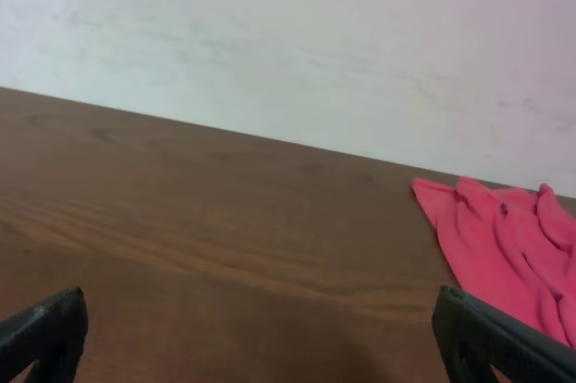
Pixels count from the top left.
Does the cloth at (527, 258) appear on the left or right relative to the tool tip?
right
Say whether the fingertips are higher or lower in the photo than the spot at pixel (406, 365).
higher
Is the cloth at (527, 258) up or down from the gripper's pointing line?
down
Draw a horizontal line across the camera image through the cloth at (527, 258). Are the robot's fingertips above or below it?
below
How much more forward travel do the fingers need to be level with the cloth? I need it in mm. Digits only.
250
